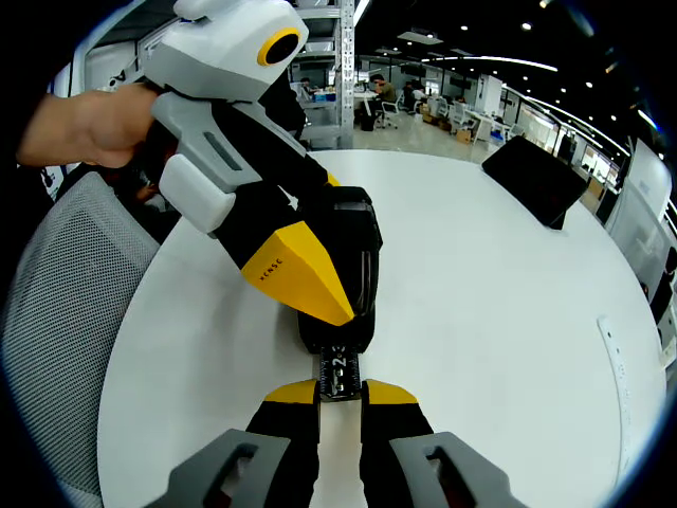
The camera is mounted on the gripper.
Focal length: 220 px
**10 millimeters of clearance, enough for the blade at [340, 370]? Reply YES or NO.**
NO.

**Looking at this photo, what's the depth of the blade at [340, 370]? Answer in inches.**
The blade at [340, 370] sits about 4.5 inches away.

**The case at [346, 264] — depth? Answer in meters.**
About 0.115 meters.

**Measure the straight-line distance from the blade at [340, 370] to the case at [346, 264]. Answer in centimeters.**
Straight line: 5.9 centimeters.

